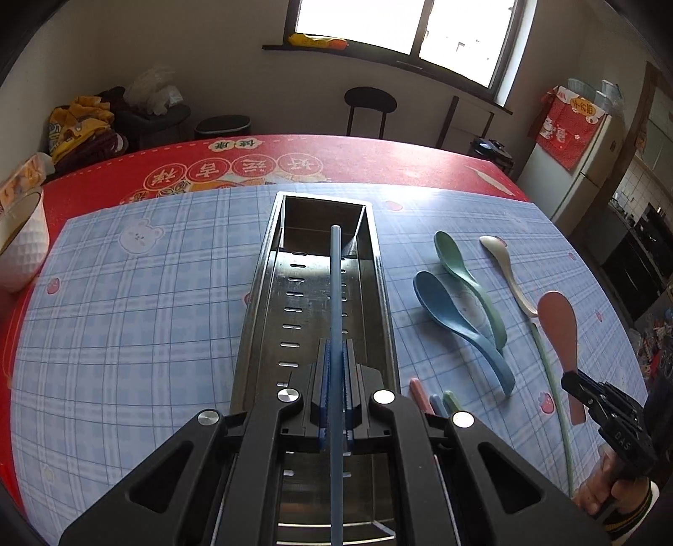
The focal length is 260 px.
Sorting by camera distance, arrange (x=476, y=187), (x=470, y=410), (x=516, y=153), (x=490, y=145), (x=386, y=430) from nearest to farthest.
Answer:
(x=386, y=430) → (x=470, y=410) → (x=476, y=187) → (x=490, y=145) → (x=516, y=153)

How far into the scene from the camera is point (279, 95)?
0.920 metres

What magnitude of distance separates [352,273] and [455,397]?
0.146m

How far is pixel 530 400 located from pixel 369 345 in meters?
0.183

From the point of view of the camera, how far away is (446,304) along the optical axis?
0.227m

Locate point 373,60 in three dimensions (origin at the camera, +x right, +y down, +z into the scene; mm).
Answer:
(180, -1019, 872)

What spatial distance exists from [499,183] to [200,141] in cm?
68.9

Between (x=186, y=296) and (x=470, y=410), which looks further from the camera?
(x=186, y=296)

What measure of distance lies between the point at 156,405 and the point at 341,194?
0.317 meters

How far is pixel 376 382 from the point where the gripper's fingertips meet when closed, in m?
0.043

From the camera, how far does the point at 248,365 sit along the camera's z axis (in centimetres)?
13.9

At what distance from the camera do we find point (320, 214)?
0.862 ft

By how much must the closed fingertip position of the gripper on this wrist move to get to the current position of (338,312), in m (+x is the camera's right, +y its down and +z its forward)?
(0.002, -0.018, 0.000)

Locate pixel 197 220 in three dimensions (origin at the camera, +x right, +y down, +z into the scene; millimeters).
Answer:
(-156, -68, 262)

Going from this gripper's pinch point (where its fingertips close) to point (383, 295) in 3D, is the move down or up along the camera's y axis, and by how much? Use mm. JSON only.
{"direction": "up", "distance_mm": 23}

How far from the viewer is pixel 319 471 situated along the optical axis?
0.134 m

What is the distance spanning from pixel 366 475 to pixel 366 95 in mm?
1278

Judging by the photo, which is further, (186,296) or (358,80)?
(358,80)

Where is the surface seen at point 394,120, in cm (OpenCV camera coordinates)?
(31.7, -84.1, 116.1)

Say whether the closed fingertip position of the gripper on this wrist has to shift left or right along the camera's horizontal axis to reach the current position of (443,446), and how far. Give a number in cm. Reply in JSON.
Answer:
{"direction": "right", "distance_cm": 3.4}

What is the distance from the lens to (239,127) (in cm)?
83.5

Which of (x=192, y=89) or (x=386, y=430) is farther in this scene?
(x=192, y=89)

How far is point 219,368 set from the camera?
0.552 feet

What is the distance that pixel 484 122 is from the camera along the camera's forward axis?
4.059 feet

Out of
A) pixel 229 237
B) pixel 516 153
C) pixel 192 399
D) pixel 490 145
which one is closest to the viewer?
pixel 192 399

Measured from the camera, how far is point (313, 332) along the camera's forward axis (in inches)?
7.91

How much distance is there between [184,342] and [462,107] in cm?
168.8
